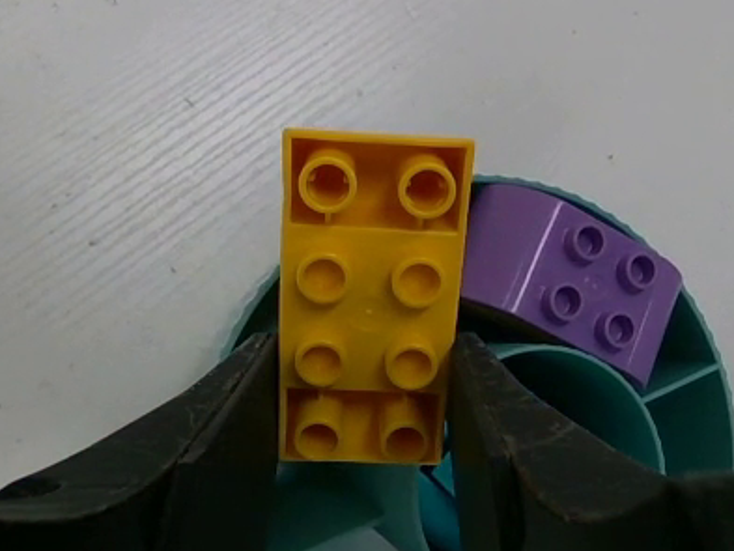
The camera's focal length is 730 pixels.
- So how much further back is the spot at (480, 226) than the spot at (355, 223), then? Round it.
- ~6 centimetres.
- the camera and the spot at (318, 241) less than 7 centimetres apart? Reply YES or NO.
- NO.
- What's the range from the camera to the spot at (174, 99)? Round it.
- ~26 centimetres.
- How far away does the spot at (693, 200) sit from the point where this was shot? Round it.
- ~32 centimetres.
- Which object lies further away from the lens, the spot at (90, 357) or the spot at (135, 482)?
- The spot at (90, 357).
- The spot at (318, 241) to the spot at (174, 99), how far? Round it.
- ~16 centimetres.
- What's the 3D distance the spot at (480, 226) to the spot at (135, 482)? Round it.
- ~13 centimetres.
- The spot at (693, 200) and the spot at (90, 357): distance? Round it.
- ~26 centimetres.
